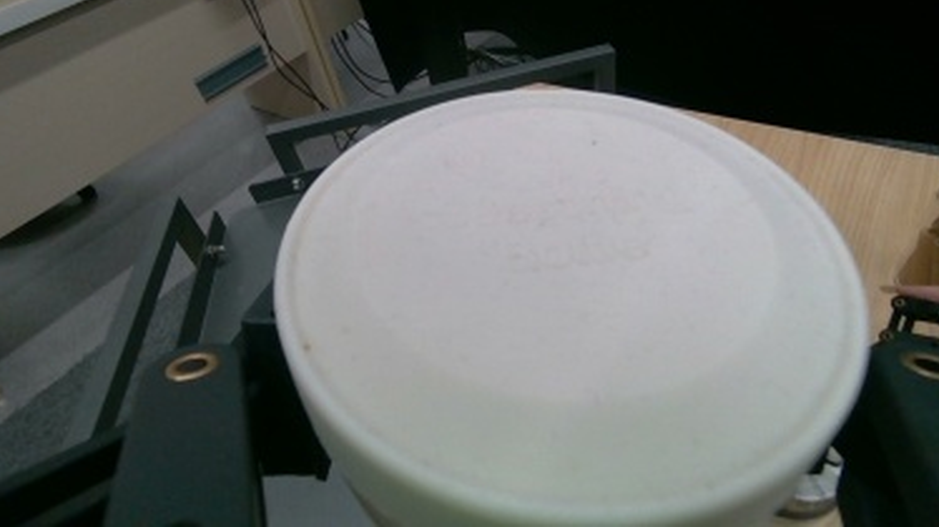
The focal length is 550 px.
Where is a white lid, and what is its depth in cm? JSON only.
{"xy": [571, 302], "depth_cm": 7.1}
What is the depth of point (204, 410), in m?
0.067
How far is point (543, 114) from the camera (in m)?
0.096
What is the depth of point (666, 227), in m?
0.078
